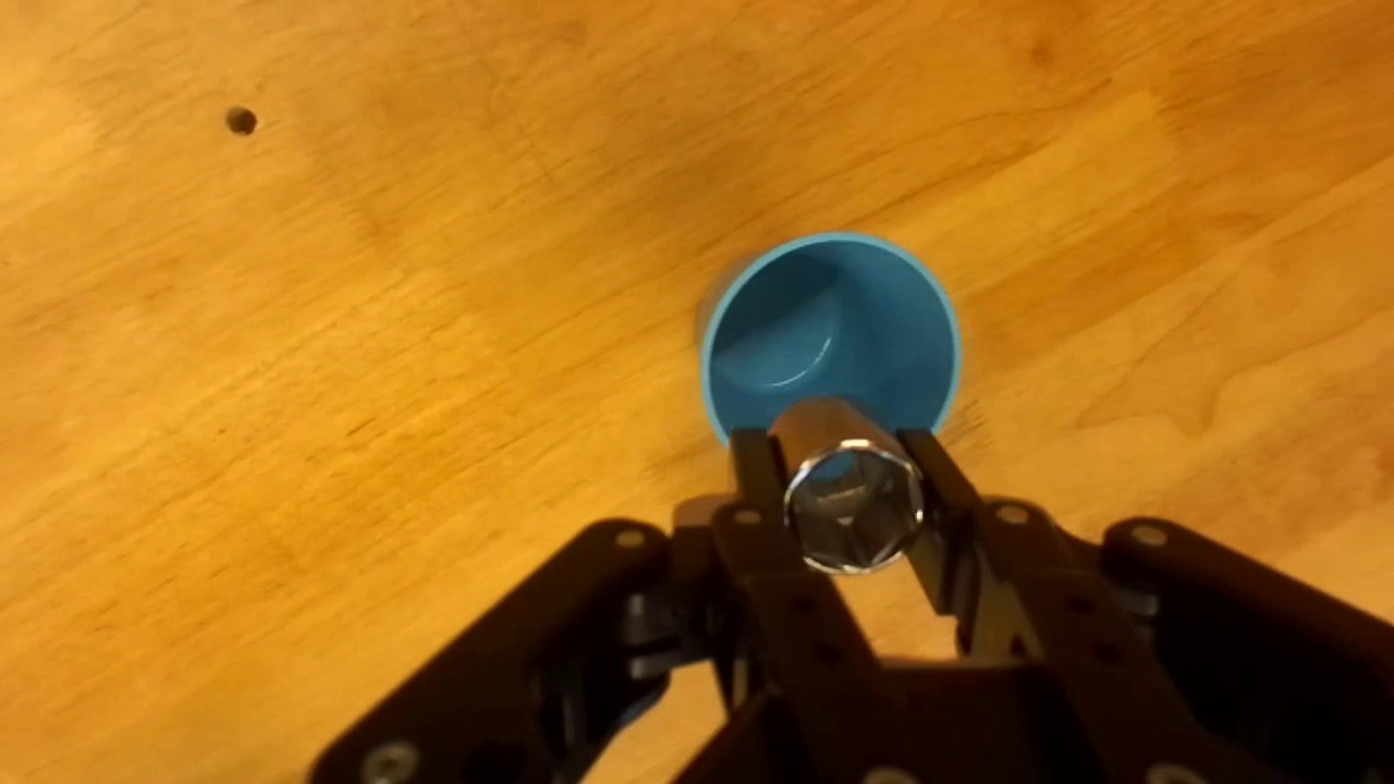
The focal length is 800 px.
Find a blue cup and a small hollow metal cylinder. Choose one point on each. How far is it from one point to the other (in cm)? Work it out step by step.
Blue cup: at (824, 319), depth ≈ 30.6 cm
Small hollow metal cylinder: at (854, 499), depth ≈ 15.4 cm
Difference in the image plane ≈ 5.3 cm
Depth difference = 30.6 − 15.4 = 15.2 cm
Distance = √(difference in the image plane² + depth difference²) = √(5.3² + 15.2²) = 16.1 cm
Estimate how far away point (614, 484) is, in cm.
31.5
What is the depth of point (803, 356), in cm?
31.0
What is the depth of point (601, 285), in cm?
29.5
